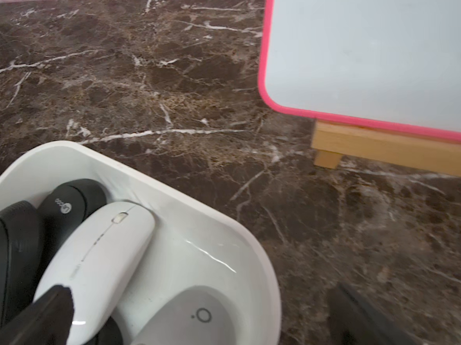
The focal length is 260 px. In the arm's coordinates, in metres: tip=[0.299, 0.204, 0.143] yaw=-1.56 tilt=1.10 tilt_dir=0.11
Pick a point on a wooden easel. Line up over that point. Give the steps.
Wooden easel: at (400, 148)
Going straight down, the gripper lands at: (227, 325)
Gap right in the image ~ 0.133 m
Gap up in the image ~ 0.098 m
Image right, in the arm's axes = (cos(yaw), sin(yaw)) = (cos(-1.56), sin(-1.56)) = (0.011, -1.000)
Image up, in the arm's axes = (-sin(yaw), cos(yaw)) = (1.000, 0.011)
Move = gap right * image right + gap up * image up = 0.133 * (0.011, -1.000) + 0.098 * (1.000, 0.011) = (0.099, -0.132) m
Goal = tip + move = (0.299, 0.204) + (0.099, -0.132) = (0.398, 0.072) m
Distance to move = sqrt(0.099**2 + (-0.132)**2) = 0.165 m
Lined up already (within 0.02 m)? 0.165 >= 0.02, so no
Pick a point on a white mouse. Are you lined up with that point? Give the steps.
White mouse: at (93, 265)
Going straight down, the gripper lands at: (227, 325)
Gap right in the image ~ -0.095 m
Gap up in the image ~ 0.034 m
Image right, in the arm's axes = (cos(yaw), sin(yaw)) = (cos(-1.56), sin(-1.56)) = (0.011, -1.000)
Image up, in the arm's axes = (-sin(yaw), cos(yaw)) = (1.000, 0.011)
Move = gap right * image right + gap up * image up = -0.095 * (0.011, -1.000) + 0.034 * (1.000, 0.011) = (0.033, 0.095) m
Goal = tip + move = (0.299, 0.204) + (0.033, 0.095) = (0.332, 0.299) m
Distance to move = sqrt(0.033**2 + 0.095**2) = 0.101 m
Lined up (within 0.02 m)? 0.101 >= 0.02, so no
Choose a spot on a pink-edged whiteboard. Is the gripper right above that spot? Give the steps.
Pink-edged whiteboard: at (419, 20)
Going straight down, the gripper lands at: (227, 325)
Gap right in the image ~ 0.140 m
Gap up in the image ~ 0.144 m
Image right, in the arm's axes = (cos(yaw), sin(yaw)) = (cos(-1.56), sin(-1.56)) = (0.011, -1.000)
Image up, in the arm's axes = (-sin(yaw), cos(yaw)) = (1.000, 0.011)
Move = gap right * image right + gap up * image up = 0.140 * (0.011, -1.000) + 0.144 * (1.000, 0.011) = (0.146, -0.138) m
Goal = tip + move = (0.299, 0.204) + (0.146, -0.138) = (0.445, 0.066) m
Distance to move = sqrt(0.146**2 + (-0.138)**2) = 0.201 m
Lined up (within 0.02 m)? 0.201 >= 0.02, so no
